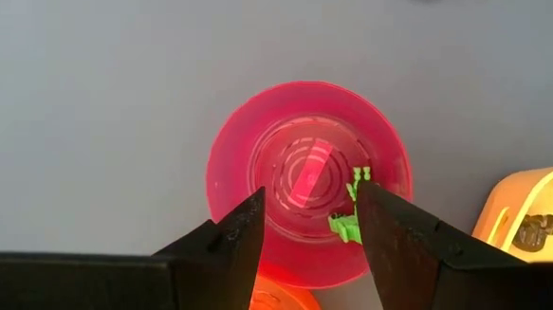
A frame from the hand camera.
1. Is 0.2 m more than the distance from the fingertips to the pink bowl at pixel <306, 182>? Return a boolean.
True
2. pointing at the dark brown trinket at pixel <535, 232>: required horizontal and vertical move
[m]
0.140 to the right, 0.053 down
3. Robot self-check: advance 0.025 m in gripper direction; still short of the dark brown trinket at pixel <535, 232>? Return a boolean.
True
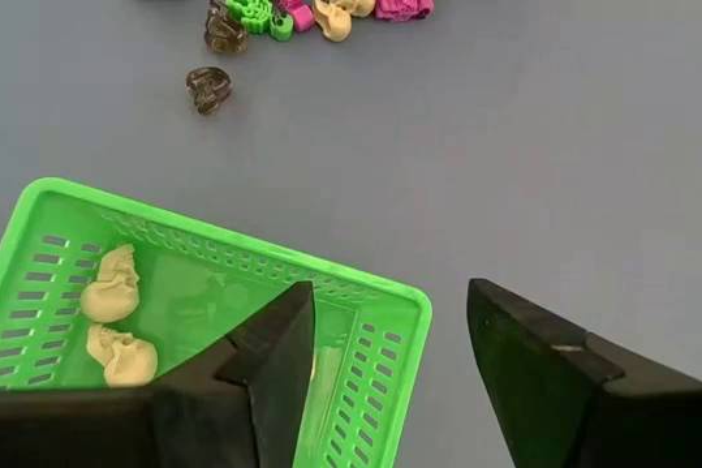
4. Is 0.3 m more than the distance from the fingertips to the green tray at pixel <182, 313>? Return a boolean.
True
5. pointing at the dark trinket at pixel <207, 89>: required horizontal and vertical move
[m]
0.079 to the left, 0.049 up
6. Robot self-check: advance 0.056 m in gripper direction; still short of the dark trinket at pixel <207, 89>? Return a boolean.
True
